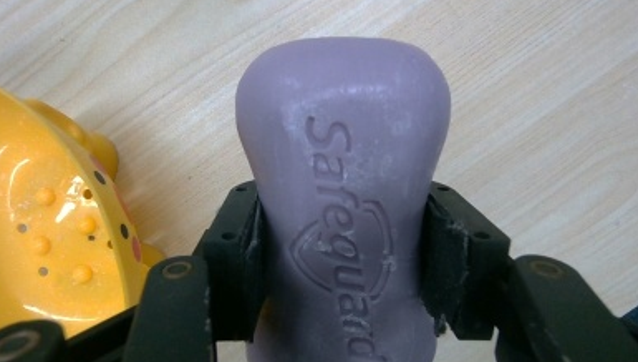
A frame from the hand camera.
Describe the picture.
A black gripper holds a purple Safeguard soap bar above a light wood-grain surface, with part of a yellow dish at the left.
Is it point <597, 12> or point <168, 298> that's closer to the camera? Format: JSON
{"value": "point <168, 298>"}
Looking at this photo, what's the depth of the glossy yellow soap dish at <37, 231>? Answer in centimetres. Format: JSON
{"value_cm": 14.8}
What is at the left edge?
It is a shiny yellow dish with raised bumps and small dark spots.
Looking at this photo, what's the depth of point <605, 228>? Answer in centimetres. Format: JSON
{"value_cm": 19.0}
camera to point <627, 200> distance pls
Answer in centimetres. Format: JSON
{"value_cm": 19.0}
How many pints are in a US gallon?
8 pints
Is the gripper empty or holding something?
The gripper is holding a bar of soap between its jaws.
